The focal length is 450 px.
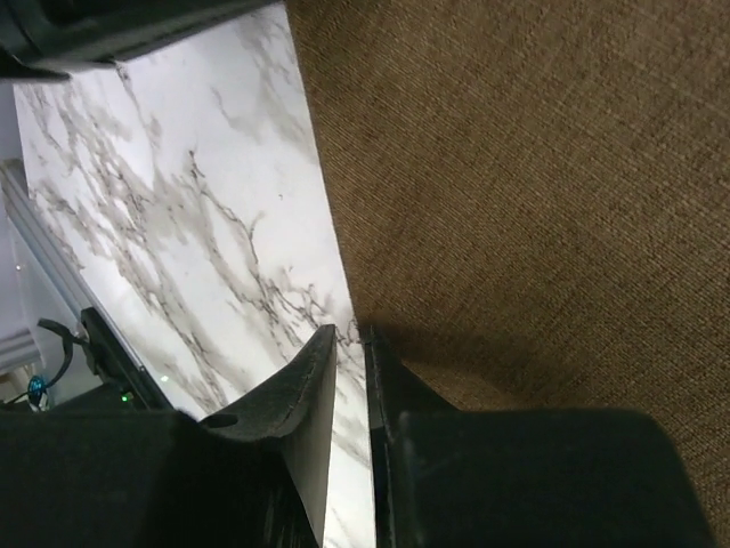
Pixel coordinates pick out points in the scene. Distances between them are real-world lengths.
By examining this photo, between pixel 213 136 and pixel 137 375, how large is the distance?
0.264 metres

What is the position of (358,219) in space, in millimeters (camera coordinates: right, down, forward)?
(-3, -19, 154)

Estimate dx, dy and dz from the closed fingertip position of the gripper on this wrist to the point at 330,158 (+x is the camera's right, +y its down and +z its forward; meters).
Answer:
(-0.007, -0.060, 0.006)

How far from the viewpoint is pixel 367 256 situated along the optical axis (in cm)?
15.6

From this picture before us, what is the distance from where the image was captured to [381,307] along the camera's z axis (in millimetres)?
159

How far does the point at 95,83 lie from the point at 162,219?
91mm

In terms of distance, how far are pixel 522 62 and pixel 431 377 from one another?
3.91 inches

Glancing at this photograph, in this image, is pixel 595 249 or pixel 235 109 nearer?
pixel 595 249

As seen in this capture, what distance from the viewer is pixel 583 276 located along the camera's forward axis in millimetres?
110

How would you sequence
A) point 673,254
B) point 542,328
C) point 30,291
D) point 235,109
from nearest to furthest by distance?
point 673,254 → point 542,328 → point 235,109 → point 30,291

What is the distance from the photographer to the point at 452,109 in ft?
0.392

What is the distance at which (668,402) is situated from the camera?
107 millimetres

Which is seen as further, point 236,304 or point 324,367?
point 236,304

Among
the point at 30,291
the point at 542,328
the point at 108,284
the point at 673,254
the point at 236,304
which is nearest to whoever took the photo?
the point at 673,254

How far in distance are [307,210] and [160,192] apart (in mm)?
123

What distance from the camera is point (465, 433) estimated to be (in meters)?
0.033

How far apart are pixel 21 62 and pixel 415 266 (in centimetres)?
10.8

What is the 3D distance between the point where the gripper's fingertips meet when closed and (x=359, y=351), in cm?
3.5

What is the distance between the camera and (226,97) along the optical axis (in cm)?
18.7

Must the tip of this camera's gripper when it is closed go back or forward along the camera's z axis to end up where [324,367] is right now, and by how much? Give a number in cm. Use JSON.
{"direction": "back", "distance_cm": 3.7}

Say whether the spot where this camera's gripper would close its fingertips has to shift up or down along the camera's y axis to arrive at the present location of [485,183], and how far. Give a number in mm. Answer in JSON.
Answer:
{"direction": "up", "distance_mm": 44}

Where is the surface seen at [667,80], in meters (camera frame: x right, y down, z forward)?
(0.060, -0.039, 0.088)

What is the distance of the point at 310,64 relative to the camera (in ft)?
0.485

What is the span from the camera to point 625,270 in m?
0.103

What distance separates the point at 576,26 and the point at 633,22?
1.1 cm

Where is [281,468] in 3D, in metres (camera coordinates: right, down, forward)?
(-0.012, 0.026, 0.061)

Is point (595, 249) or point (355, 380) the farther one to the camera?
point (355, 380)
